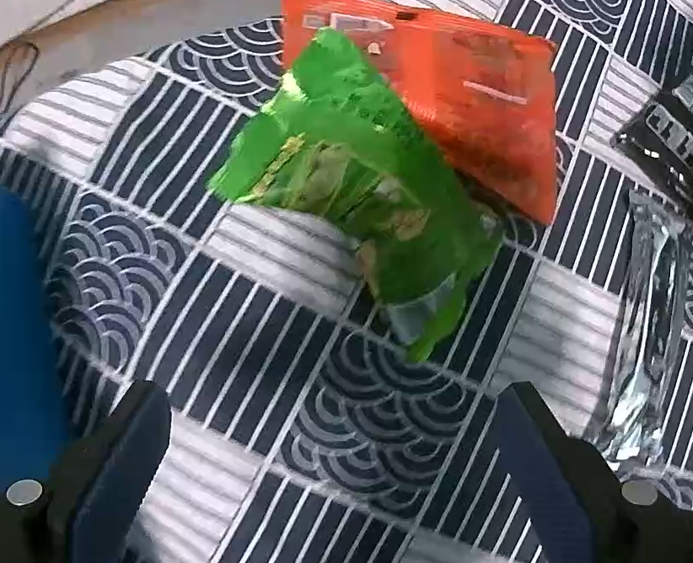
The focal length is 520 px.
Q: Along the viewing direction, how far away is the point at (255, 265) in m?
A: Approximately 0.237 meters.
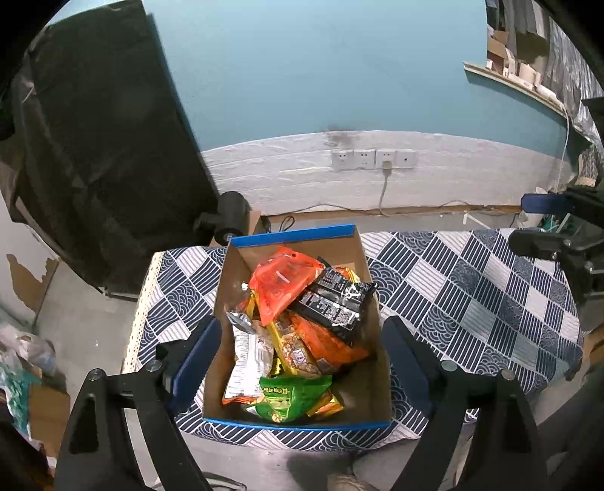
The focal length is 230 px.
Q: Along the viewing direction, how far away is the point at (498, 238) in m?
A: Approximately 0.428 meters.
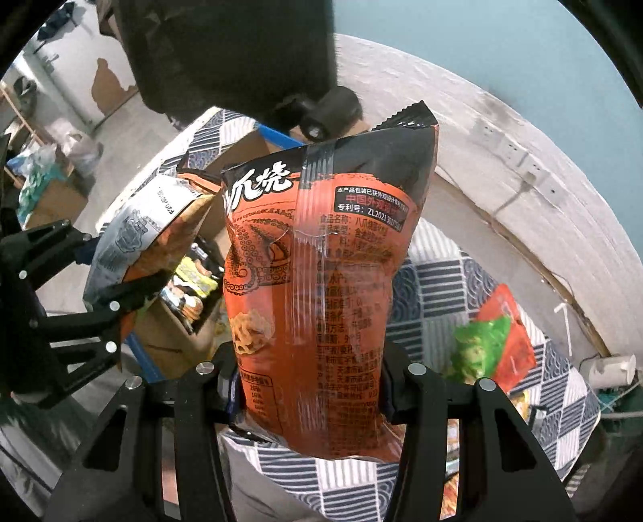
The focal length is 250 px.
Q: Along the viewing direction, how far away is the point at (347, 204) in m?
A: Approximately 0.071 meters.
